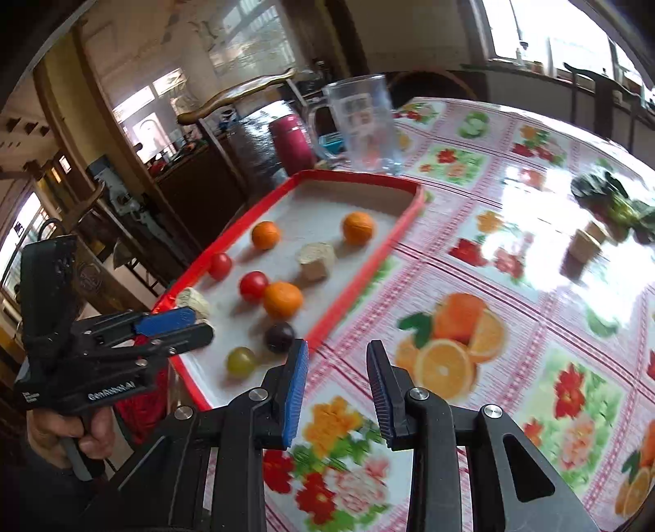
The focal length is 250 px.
**Which is more close to camera, pixel [513, 366] or the green grape seen at [242, 360]?**
Pixel [513, 366] is closer.

**how far between pixel [141, 348] and the flowered tablecloth seen at [512, 327]
Measure in mm.**
Close to 264 millimeters.

**How far does the camera sit from the flowered tablecloth seen at [512, 327]? Measure in mm.**
Roughly 155 millimeters from the viewpoint.

**Now determine: pixel [401, 308] or pixel [478, 218], which is farther from the camera?**
I think pixel [478, 218].

**So how far is the green grape seen at [242, 360] from pixel [513, 366]? Measure in mm.**
Best guess: 205 millimeters.

**Compute the depth of pixel [333, 262] in camera coordinates. Measure in mm.**
Close to 233 millimeters.

**Estimate the camera's range to pixel [163, 235]. Measure in mm.**
1005 millimeters or so.

**Depth reading at pixel [141, 348]? Measure in mm.**
I'd estimate 125 millimeters.

